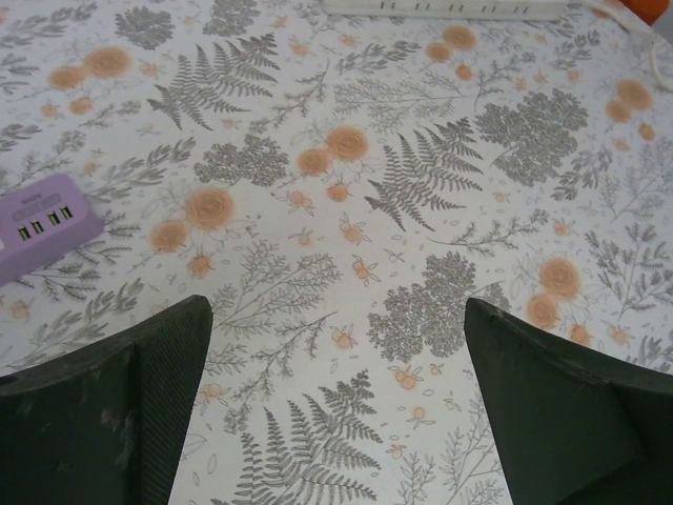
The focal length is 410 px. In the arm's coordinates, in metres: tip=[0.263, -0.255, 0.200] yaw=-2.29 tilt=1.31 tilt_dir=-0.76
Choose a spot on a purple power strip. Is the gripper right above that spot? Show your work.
Purple power strip: at (42, 223)
Spot straight below the gripper: (306, 380)
Gap right in the image ≈ -0.204 m
Gap up in the image ≈ 0.103 m
Image right, in the arm's axes = (cos(yaw), sin(yaw)) = (cos(-2.29), sin(-2.29)) = (-0.659, -0.752)
Image up, in the arm's axes = (-sin(yaw), cos(yaw)) = (0.752, -0.659)
Move = gap right × image right + gap up × image up = -0.204 × (-0.659, -0.752) + 0.103 × (0.752, -0.659) = (0.212, 0.086) m
Target = tip + move = (0.263, -0.255) + (0.212, 0.086) = (0.475, -0.169) m
Length of the move = √(0.212² + 0.086²) = 0.229 m
Lined up (within 0.02 m)? 0.229 ≥ 0.02, so no
